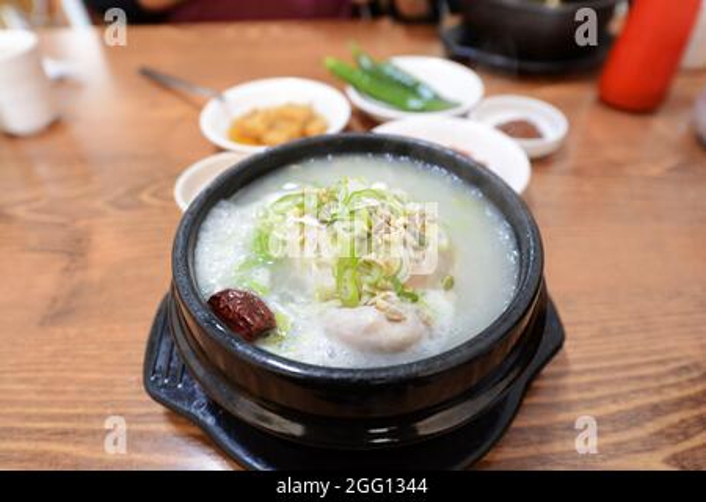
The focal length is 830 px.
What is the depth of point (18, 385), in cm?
43.1
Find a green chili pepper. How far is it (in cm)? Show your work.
Location: (400, 79)
Endpoints: (350, 49), (452, 107)
Apparent span = √((452 − 350)² + (107 − 49)²) = 117 px
Actual span ≈ 9.2 cm
Distance from the camera = focal length × actual span ÷ apparent span = 830 × 9.2 ÷ 117 = 65.3 cm
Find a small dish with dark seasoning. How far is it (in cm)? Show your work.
Location: (524, 123)
Endpoints: (479, 105), (565, 137)
Apparent span = √((565 − 479)² + (137 − 105)²) = 92 px
Actual span ≈ 6.8 cm
Distance from the camera = focal length × actual span ÷ apparent span = 830 × 6.8 ÷ 92 = 61.3 cm
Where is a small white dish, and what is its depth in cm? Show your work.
Location: (469, 145)
Endpoints: (378, 126), (531, 168)
Apparent span = √((531 − 378)² + (168 − 126)²) = 159 px
Actual span ≈ 10.8 cm
Distance from the camera = focal length × actual span ÷ apparent span = 830 × 10.8 ÷ 159 = 56.4 cm
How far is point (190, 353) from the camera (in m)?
0.377
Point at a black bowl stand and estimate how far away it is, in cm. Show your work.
Location: (305, 457)
Endpoints: (148, 391), (509, 422)
Apparent span = √((509 − 148)² + (422 − 391)²) = 362 px
Actual span ≈ 17.0 cm
Distance from the camera = focal length × actual span ÷ apparent span = 830 × 17.0 ÷ 362 = 39.0 cm
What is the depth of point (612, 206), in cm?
53.8
